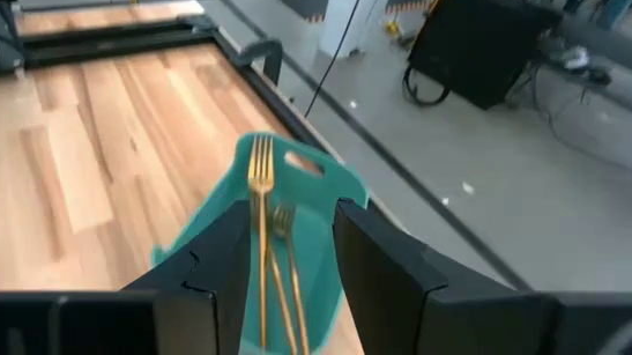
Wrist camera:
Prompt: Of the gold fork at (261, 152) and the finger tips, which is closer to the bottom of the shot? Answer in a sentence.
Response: The finger tips are nearer the bottom of the shot than the gold fork at (261, 152).

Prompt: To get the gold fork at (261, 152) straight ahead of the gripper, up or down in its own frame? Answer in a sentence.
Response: To aim directly at the gold fork at (261, 152), the end effector must shift, in its own frame, down.

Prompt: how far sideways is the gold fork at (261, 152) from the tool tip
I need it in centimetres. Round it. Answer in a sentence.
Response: The lateral shift required before the jaws line up with the gold fork at (261, 152) is 1 cm left.

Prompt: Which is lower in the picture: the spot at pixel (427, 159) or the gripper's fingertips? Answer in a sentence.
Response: In the picture, the gripper's fingertips appear lower than the spot at pixel (427, 159).

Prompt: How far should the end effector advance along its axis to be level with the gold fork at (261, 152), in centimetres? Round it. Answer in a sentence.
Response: Projected onto the approach axis, the distance from the fingertips to the gold fork at (261, 152) comes to 28 cm.

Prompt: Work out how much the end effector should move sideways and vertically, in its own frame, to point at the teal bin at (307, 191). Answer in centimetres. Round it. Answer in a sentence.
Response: The in-plane displacement from the gripper axis to the teal bin at (307, 191) amounts to 4 cm right and 14 cm down.

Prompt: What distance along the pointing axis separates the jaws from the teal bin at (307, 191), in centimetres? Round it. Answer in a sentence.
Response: Ignoring sideways offset, the teal bin at (307, 191) is ahead of the fingertips along the gripper's pointing direction by 28 cm.

